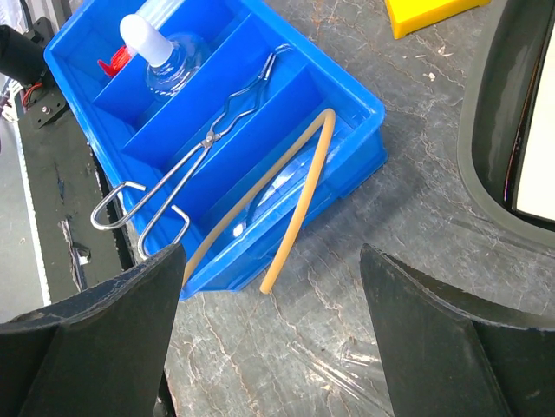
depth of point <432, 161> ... 11.0 inches
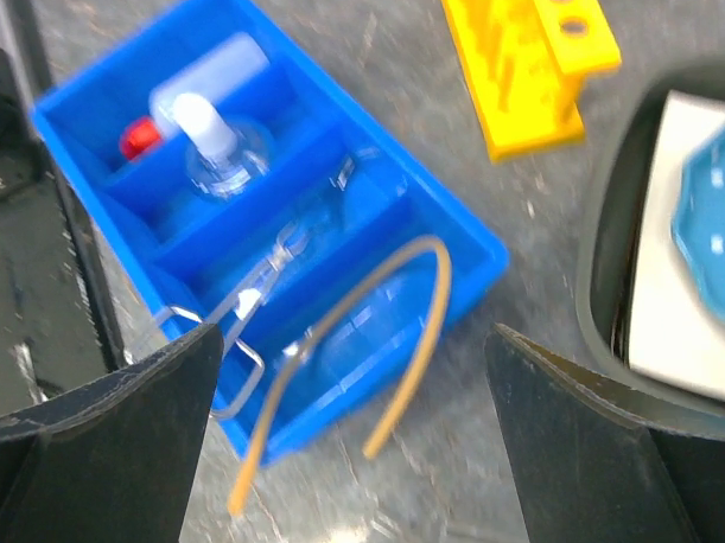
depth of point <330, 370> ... 13.7 inches
